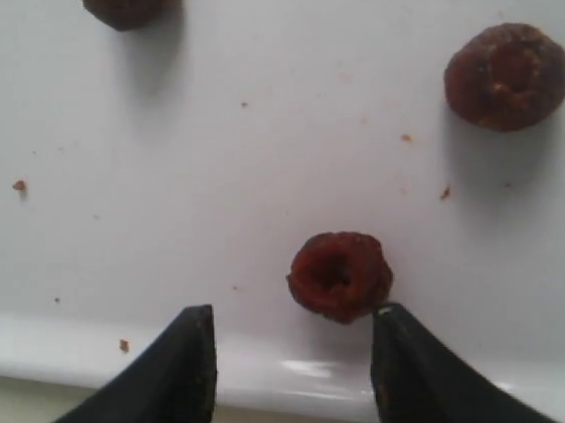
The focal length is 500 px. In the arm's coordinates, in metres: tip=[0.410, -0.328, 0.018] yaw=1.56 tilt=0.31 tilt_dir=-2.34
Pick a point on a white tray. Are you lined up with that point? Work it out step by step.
White tray: pixel (177, 195)
Where the gripper would land: (307, 316)
Offset right in the picture ≈ -0.047 m
Offset up in the picture ≈ 0.029 m
Picture right, in the arm's axes = (cos(yaw), sin(yaw)) = (cos(1.56), sin(1.56)) = (0.011, 1.000)
Picture up, in the arm's axes = (-sin(yaw), cos(yaw)) = (-1.000, 0.011)
Move = offset right × picture right + offset up × picture up = -0.047 × (0.011, 1.000) + 0.029 × (-1.000, 0.011) = (-0.030, -0.047) m
Goal = tip + move = (0.410, -0.328) + (-0.030, -0.047) = (0.380, -0.375) m
Length of the move = √((-0.030)² + (-0.047)²) = 0.056 m
Lined up (within 0.02 m)? 0.056 ≥ 0.02, so no
